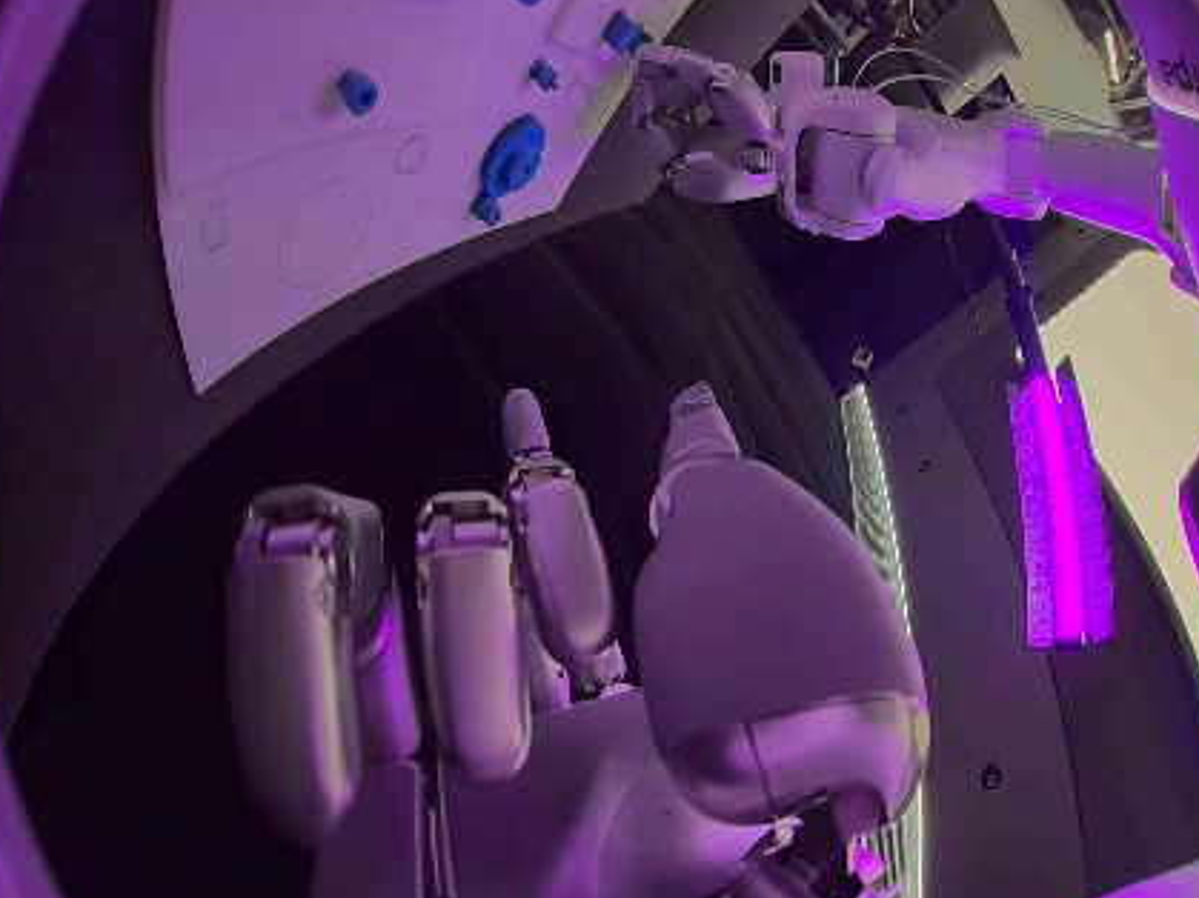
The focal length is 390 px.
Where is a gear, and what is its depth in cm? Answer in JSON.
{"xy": [510, 155], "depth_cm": 24.4}
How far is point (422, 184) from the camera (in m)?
0.205
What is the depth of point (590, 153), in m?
0.387
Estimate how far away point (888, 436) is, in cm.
208.1
